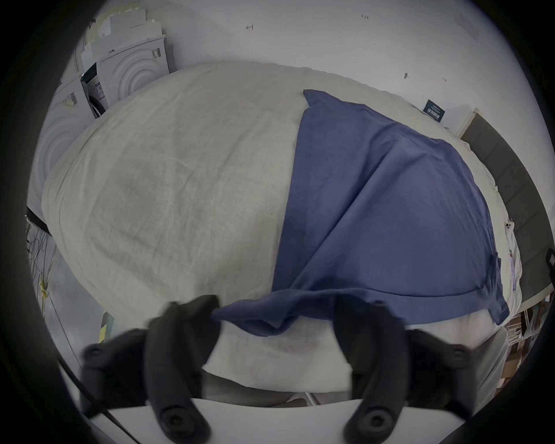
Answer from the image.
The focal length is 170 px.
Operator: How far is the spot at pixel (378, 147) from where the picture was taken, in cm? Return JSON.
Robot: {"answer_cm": 23.3}
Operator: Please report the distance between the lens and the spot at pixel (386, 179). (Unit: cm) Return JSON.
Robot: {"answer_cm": 19.4}
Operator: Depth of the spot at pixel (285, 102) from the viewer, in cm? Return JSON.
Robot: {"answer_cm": 28.2}
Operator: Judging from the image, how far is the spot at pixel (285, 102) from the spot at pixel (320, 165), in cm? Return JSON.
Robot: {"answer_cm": 19.9}
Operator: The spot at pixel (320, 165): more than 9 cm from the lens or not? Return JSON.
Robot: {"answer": true}
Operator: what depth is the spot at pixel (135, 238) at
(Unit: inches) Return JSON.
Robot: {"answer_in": 5.2}
